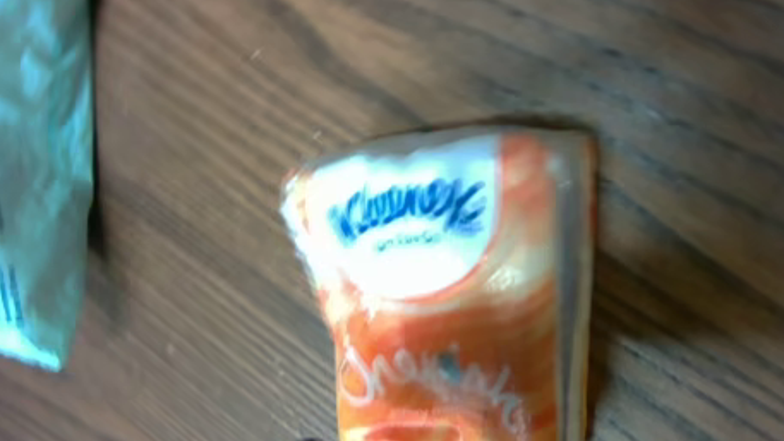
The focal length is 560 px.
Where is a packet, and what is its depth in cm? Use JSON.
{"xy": [438, 218], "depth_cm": 8.9}
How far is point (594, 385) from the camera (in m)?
0.120
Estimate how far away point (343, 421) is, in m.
0.115
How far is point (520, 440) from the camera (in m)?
0.098
